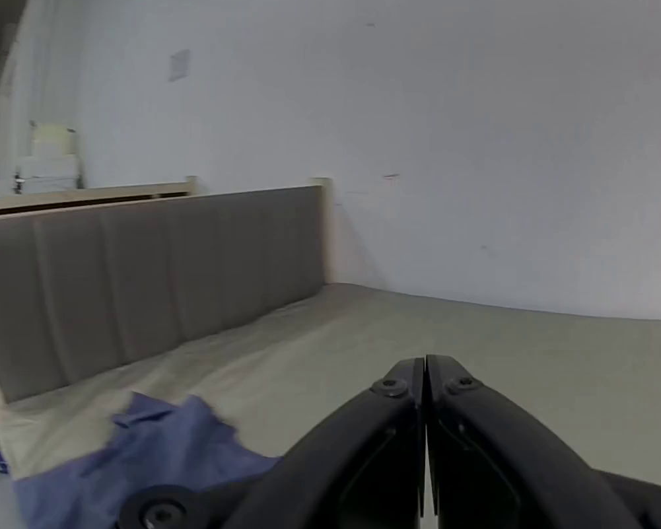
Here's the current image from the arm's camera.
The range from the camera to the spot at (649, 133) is 69 centimeters.
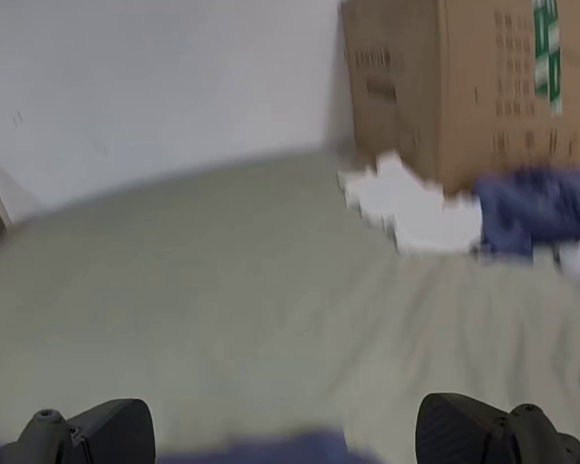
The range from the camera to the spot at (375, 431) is 28 centimeters.
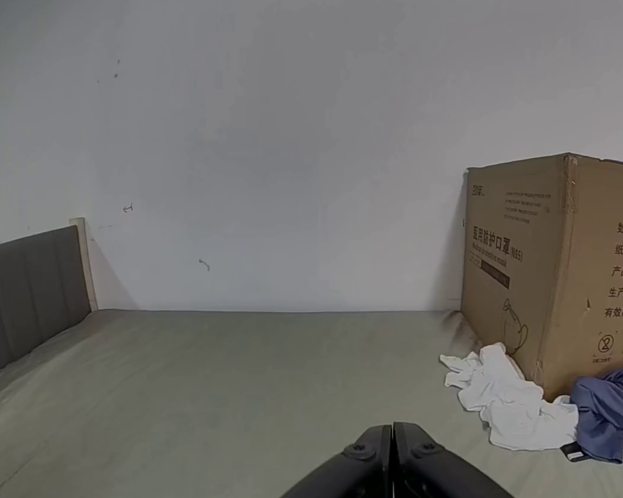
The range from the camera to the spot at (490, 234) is 81 centimeters.
